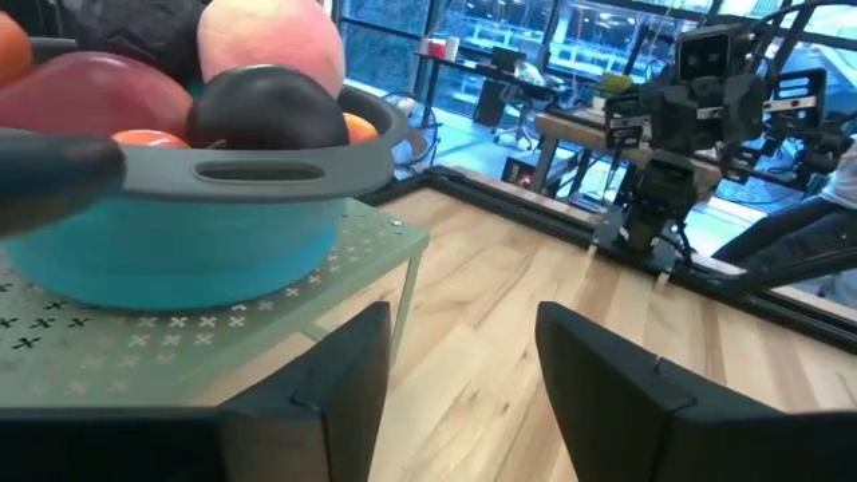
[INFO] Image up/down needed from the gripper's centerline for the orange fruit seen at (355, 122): up
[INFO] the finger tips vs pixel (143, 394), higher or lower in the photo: higher
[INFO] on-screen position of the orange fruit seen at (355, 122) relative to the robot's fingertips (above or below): above
